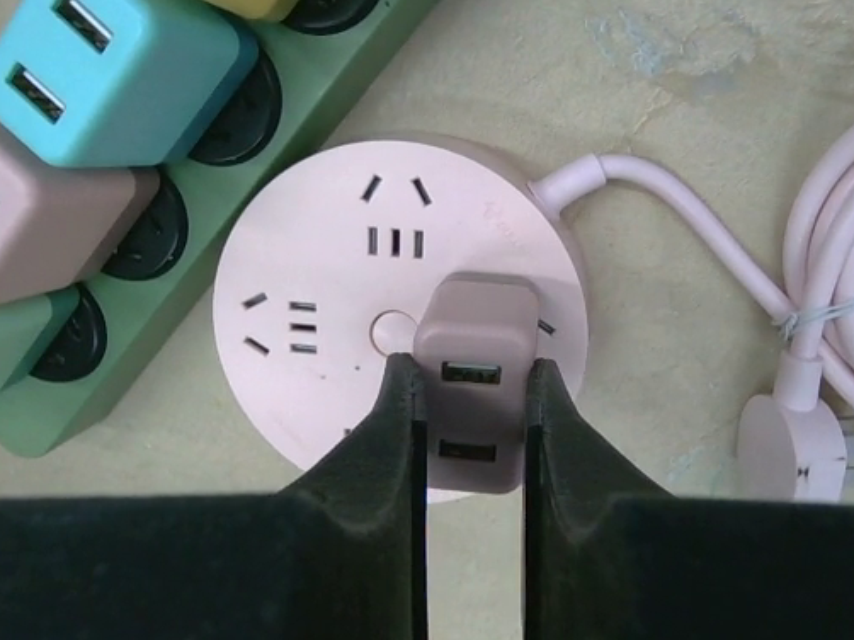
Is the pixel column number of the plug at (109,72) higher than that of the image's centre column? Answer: no
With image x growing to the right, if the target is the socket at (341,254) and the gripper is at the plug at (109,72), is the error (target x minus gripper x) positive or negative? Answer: positive
